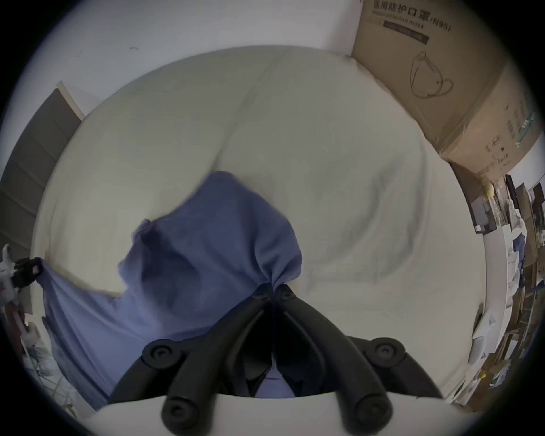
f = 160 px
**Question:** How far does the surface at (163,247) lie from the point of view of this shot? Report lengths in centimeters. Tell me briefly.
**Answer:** The distance between the lens and the surface at (163,247) is 13.0cm.

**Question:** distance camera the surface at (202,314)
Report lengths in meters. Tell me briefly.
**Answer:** From where the picture was taken, the surface at (202,314) is about 0.115m away.

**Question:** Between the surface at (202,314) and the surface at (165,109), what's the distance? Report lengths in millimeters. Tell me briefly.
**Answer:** The Euclidean distance from the surface at (202,314) to the surface at (165,109) measures 318mm.

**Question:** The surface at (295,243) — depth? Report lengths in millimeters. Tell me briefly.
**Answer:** In this image, the depth of the surface at (295,243) is roughly 126mm.

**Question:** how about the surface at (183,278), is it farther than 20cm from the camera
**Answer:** No

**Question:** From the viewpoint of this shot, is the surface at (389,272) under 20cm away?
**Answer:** Yes

